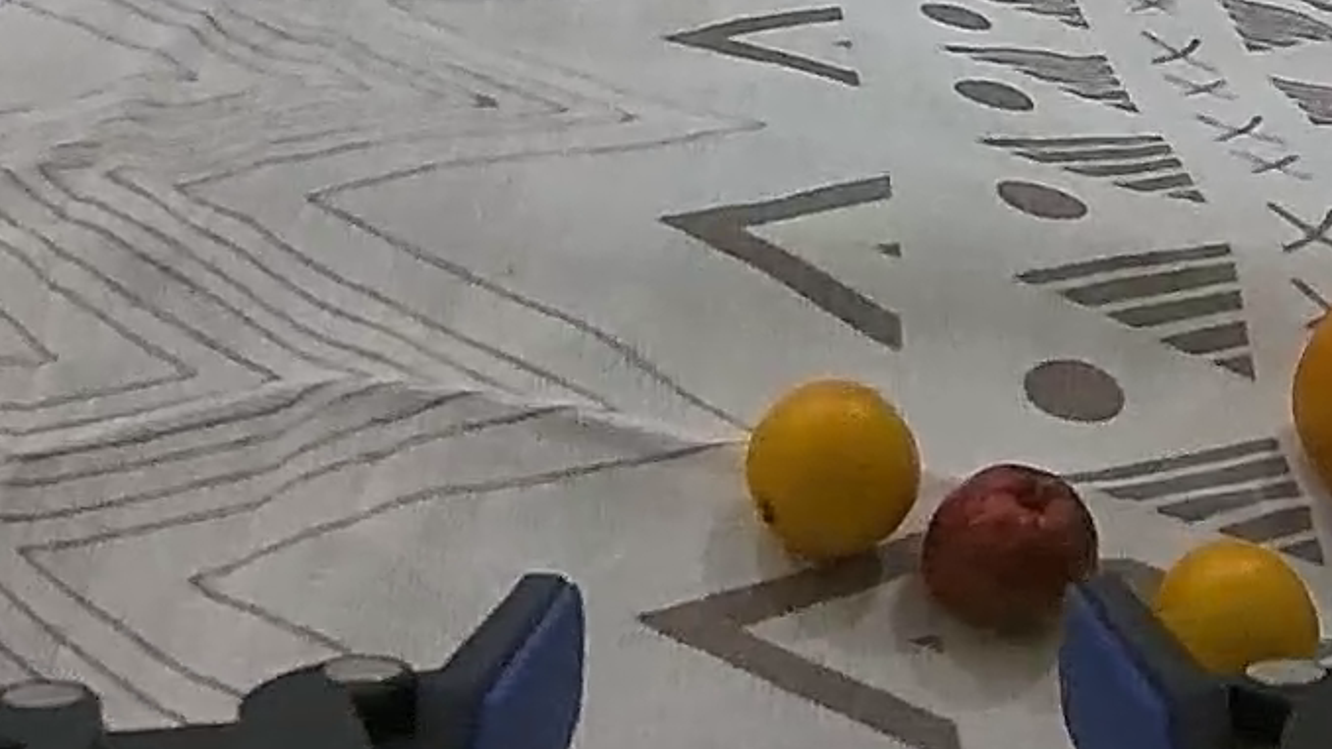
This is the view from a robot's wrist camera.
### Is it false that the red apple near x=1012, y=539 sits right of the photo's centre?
No.

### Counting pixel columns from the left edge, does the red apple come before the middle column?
No.

